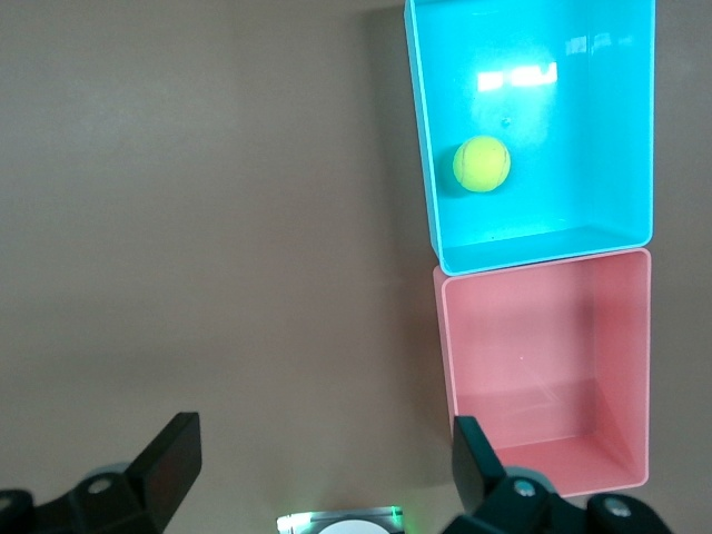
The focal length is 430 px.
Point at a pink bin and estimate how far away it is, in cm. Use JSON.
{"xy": [547, 339], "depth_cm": 61.3}
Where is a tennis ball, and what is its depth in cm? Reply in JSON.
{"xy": [481, 164], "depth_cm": 49.2}
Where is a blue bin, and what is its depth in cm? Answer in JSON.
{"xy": [550, 77], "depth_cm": 53.4}
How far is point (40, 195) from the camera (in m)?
0.543
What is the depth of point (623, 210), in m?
0.510
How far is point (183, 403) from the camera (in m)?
0.616
